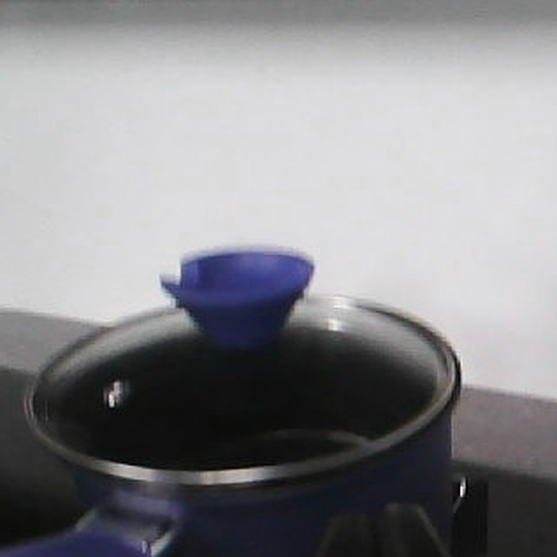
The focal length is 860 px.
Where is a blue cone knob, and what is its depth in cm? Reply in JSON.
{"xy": [241, 296], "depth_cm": 31.5}
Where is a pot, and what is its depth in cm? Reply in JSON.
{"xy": [218, 480], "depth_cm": 28.2}
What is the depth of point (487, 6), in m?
0.526
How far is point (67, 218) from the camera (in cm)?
74.0
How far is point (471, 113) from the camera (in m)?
0.554
